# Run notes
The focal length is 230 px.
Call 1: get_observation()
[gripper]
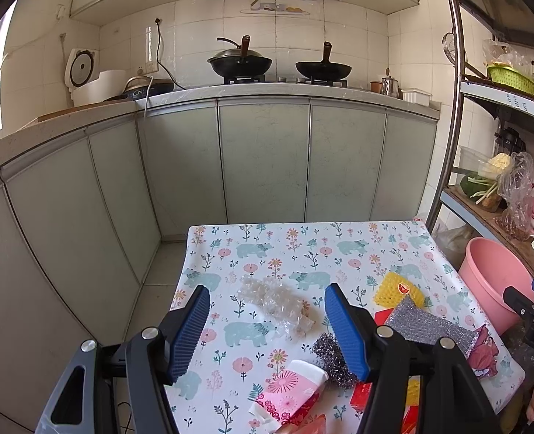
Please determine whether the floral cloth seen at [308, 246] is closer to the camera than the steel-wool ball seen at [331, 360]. no
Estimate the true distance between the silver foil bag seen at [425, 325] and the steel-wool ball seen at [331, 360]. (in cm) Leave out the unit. 11.9
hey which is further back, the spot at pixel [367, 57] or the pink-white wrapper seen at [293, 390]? spot at pixel [367, 57]
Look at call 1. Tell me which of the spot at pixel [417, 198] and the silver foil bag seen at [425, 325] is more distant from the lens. spot at pixel [417, 198]
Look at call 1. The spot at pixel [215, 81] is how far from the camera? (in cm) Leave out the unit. 127.5
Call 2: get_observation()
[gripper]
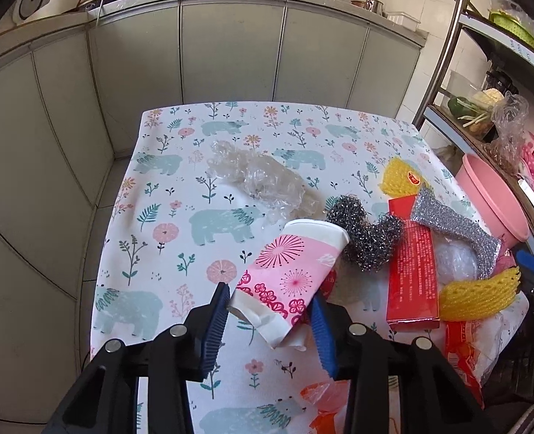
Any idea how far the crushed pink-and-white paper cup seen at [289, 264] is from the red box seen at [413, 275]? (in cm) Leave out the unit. 10.9
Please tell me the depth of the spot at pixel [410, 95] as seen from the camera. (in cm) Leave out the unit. 96.6
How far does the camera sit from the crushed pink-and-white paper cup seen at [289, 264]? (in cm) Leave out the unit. 11.6
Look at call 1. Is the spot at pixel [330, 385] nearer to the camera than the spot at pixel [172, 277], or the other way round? spot at pixel [330, 385]
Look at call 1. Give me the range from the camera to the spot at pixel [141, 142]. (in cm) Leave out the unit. 88.8
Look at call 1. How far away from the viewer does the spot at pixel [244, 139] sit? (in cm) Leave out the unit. 95.3
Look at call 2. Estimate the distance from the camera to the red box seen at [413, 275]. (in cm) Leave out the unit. 14.6
